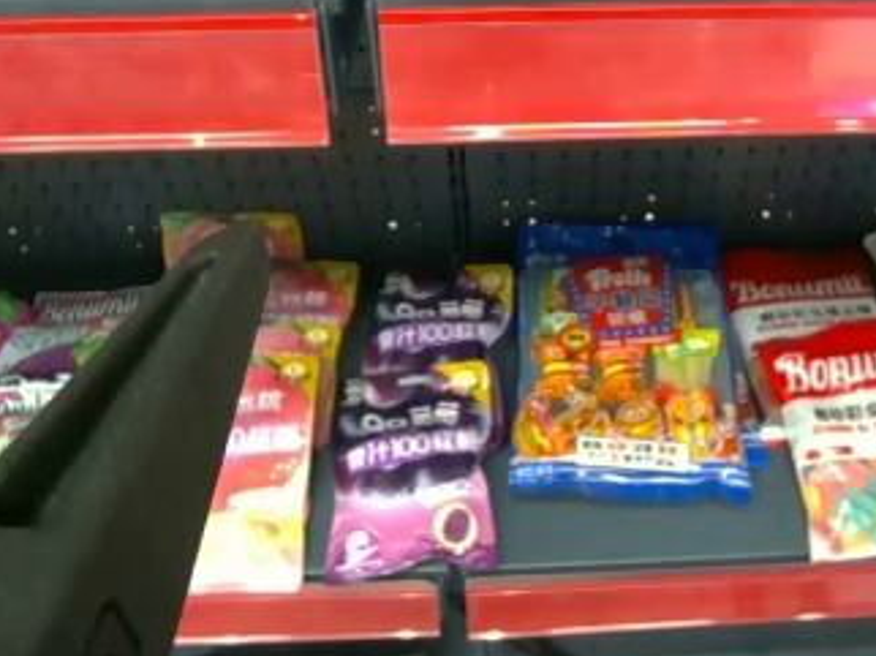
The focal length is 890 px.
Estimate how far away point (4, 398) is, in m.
0.604
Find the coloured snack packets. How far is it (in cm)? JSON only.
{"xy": [621, 360], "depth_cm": 62.4}
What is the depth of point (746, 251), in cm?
73.6
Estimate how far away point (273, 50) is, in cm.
25.7
